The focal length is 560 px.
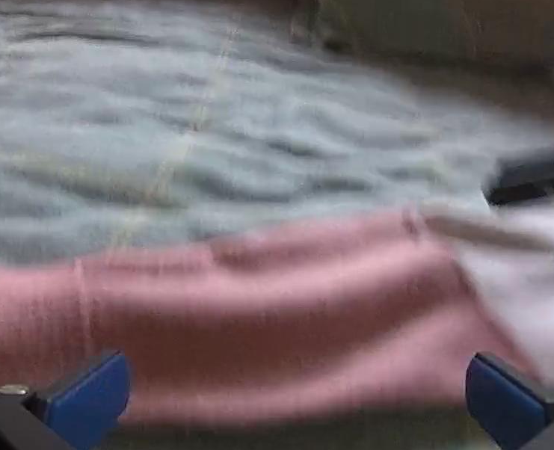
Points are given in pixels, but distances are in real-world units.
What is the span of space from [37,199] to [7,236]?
0.030m

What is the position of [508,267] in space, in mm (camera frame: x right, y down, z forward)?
(119, 22, 270)

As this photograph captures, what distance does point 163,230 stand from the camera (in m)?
0.252

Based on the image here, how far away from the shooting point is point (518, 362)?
21.4 centimetres

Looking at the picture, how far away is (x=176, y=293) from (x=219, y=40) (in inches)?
12.32

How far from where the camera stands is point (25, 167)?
0.883ft

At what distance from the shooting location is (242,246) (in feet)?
0.803

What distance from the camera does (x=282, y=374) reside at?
19.3 cm

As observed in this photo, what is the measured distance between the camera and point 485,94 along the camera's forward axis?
0.486m

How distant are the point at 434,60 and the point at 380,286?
37.1 centimetres

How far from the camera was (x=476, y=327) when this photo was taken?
8.99 inches

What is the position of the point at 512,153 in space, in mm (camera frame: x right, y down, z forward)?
(180, -55, 398)

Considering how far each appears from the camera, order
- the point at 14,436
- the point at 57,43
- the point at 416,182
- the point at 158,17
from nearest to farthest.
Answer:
the point at 14,436 → the point at 416,182 → the point at 57,43 → the point at 158,17

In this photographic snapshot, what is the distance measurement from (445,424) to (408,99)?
1.005 feet

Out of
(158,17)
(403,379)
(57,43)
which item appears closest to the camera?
(403,379)

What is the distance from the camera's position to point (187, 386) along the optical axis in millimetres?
182

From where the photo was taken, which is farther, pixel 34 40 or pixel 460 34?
pixel 460 34

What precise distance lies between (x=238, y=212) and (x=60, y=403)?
17.5 centimetres

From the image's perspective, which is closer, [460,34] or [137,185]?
[137,185]

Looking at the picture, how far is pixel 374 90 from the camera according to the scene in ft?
1.432

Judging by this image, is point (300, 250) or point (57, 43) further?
point (57, 43)

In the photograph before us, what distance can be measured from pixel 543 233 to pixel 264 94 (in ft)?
0.695

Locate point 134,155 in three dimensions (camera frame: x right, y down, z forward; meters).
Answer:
(-0.078, -0.038, 0.297)
